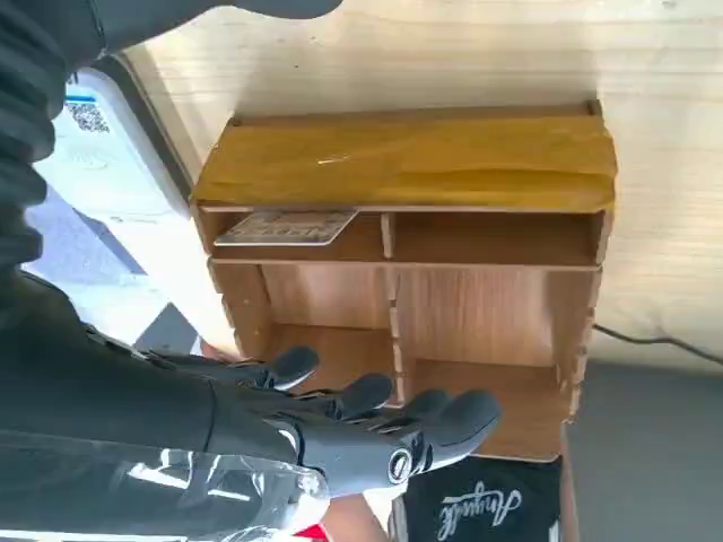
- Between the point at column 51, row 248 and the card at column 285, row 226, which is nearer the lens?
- The card at column 285, row 226 sits closer.
